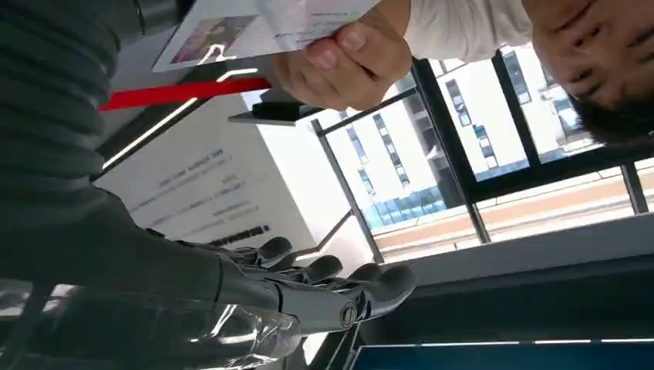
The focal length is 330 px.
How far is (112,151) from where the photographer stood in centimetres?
338.7
